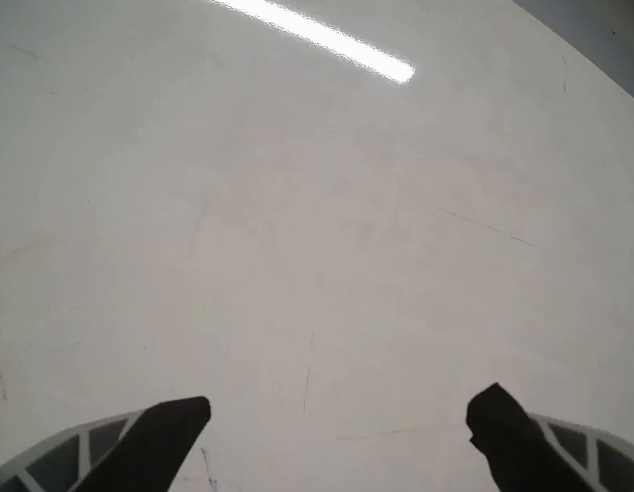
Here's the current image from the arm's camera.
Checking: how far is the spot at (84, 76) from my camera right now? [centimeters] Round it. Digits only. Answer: 22
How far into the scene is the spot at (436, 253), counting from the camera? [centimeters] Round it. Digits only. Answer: 28
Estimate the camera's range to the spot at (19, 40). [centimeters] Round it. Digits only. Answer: 21
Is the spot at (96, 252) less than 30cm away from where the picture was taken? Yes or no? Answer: Yes.
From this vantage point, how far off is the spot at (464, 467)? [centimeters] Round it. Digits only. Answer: 26
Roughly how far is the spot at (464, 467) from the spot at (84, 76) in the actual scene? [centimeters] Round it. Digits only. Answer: 35
